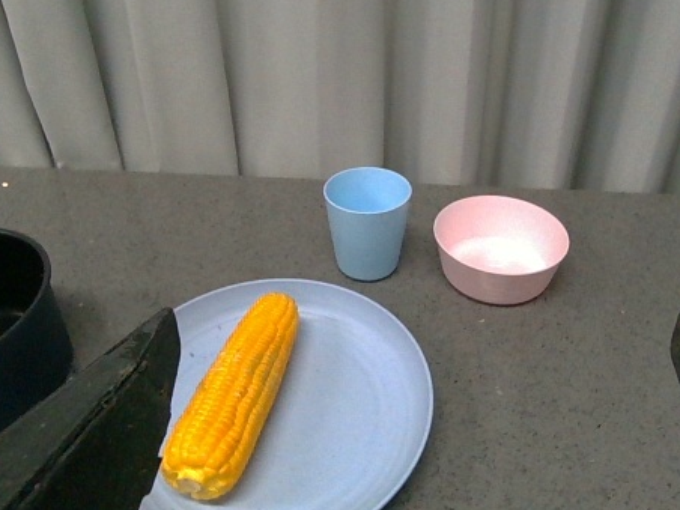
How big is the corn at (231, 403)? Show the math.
Real span: about 15.5 cm
Opposite edges: (186, 494), (285, 295)
Span in the image = sqrt((285 - 186)^2 + (494 - 295)^2) = 222 px
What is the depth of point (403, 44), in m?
0.651
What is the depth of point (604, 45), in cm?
64.8
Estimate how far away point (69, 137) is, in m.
0.706
